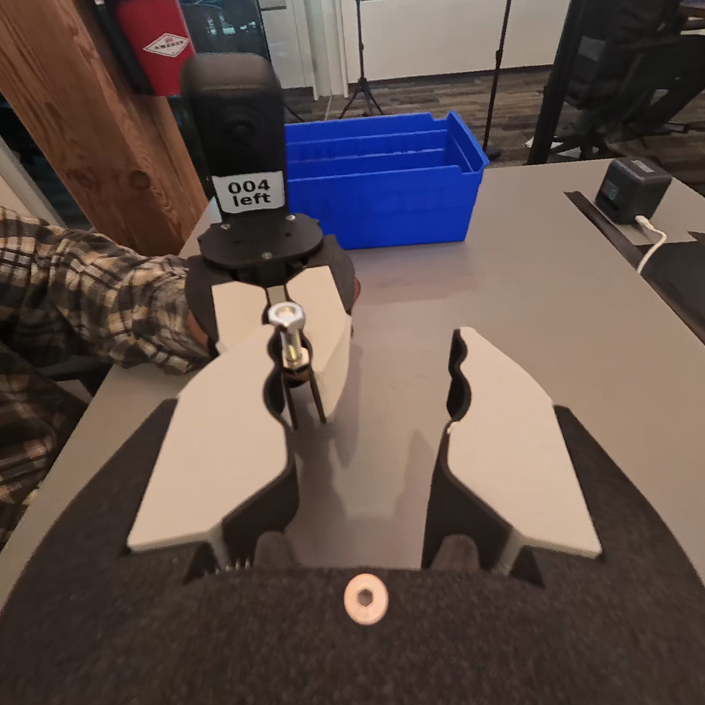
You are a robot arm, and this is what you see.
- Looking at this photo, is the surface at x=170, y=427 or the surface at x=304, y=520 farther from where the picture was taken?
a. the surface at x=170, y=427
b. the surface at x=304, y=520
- b. the surface at x=304, y=520
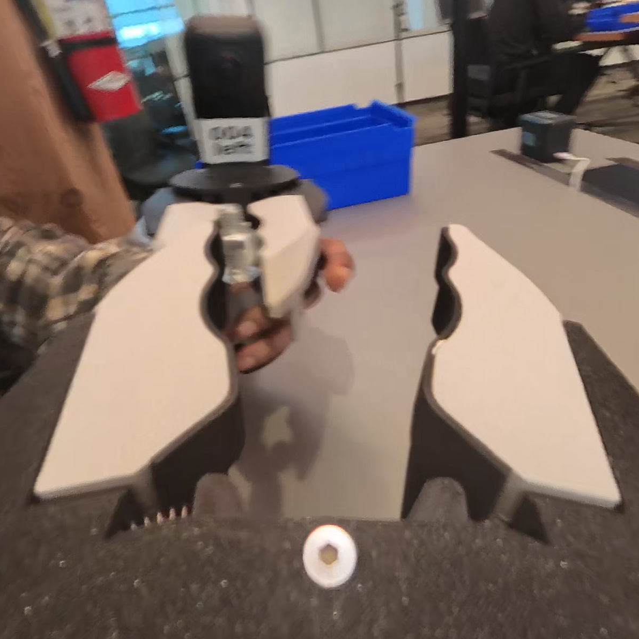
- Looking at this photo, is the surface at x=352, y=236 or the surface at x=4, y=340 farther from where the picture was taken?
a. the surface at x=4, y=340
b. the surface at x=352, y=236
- b. the surface at x=352, y=236
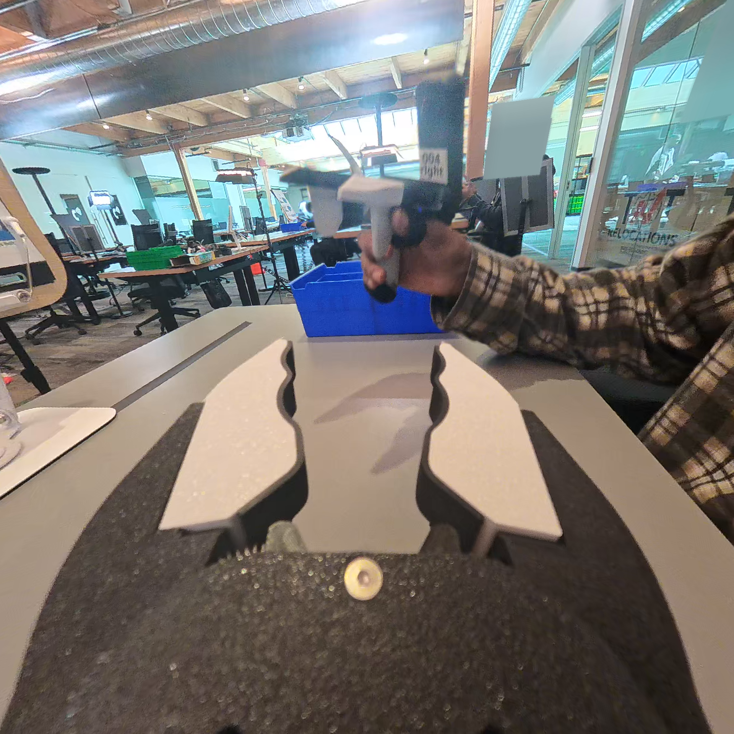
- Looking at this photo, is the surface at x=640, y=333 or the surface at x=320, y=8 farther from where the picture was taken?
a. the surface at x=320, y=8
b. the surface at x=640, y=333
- a. the surface at x=320, y=8
